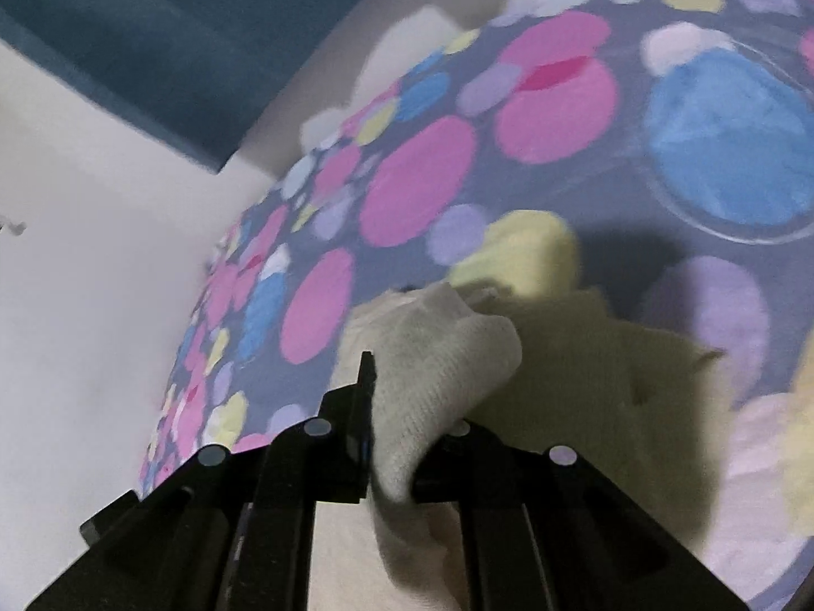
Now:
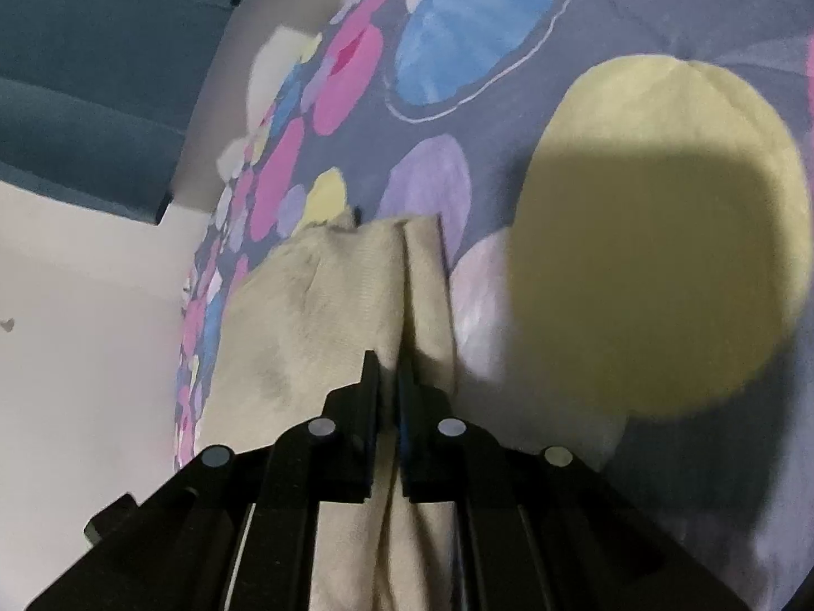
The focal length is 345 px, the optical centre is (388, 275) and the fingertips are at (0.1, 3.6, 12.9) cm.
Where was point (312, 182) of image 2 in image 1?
[500, 213]
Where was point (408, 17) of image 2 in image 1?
[654, 80]
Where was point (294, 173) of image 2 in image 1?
[462, 187]
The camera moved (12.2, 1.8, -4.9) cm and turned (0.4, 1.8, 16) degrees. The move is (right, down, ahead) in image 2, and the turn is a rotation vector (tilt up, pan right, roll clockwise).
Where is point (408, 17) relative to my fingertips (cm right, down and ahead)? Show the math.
Match in image 1: (654, 80)
Lens distortion: too large to triangulate
Depth by eye ≈ 20.9 cm
Right of the camera ≈ 1.6 cm
Down from the camera ≈ -19.7 cm
Offset = (right, down, depth) - fingertips = (1.6, -19.7, 20.9) - (0.1, 3.6, 12.9) = (1.5, -23.3, 8.0) cm
Is that point where the fingertips would close? no
